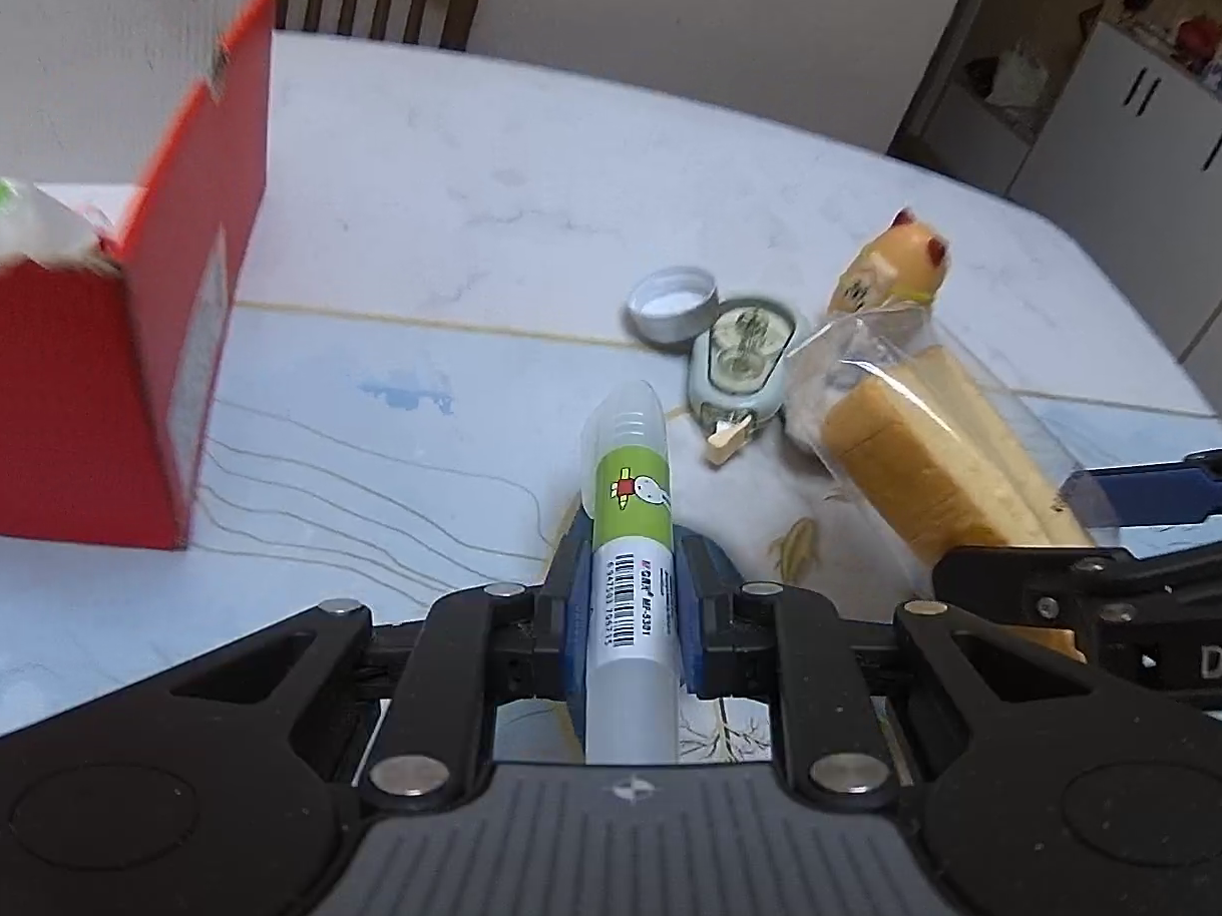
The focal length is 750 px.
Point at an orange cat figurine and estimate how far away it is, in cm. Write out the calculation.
Location: (902, 265)
Edge pixels: (859, 254), (925, 305)
Apparent span = sqrt((925 - 859)**2 + (305 - 254)**2) = 83 px
True span ~ 3.9 cm
Distance from the camera = focal length * true span / apparent span = 750 * 3.9 / 83 = 35.2 cm
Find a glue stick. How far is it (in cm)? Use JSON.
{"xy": [630, 685], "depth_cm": 11.6}
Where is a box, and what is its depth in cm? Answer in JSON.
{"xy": [28, 400], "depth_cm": 13.7}
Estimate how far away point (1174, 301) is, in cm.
179.8
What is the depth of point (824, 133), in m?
1.36
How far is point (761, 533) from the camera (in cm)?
26.9
